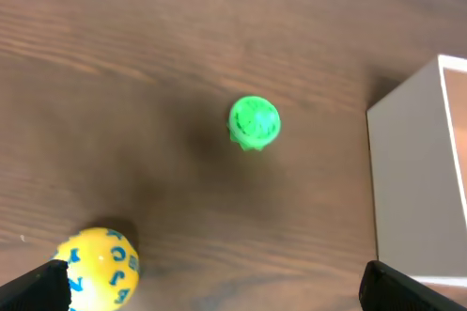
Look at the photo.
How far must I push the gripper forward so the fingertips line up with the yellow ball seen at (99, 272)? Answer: 8 cm
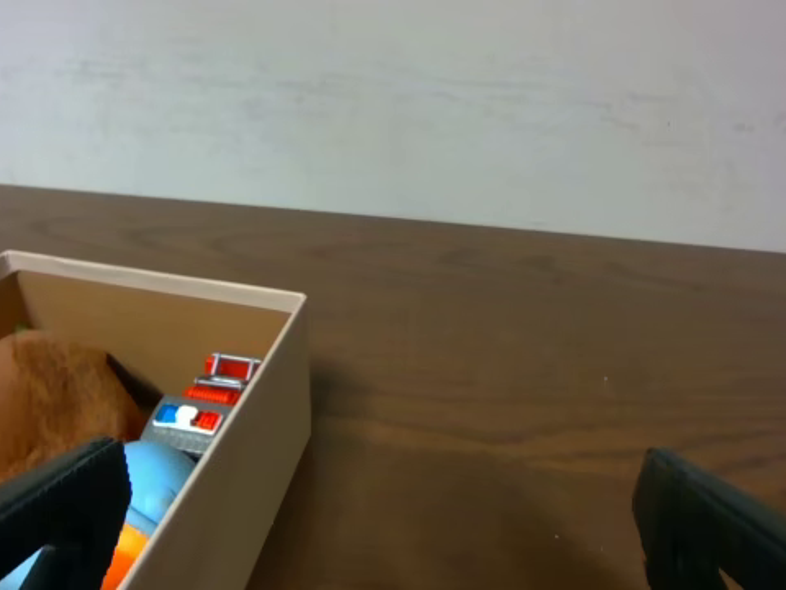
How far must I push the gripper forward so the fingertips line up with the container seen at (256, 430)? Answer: 11 cm
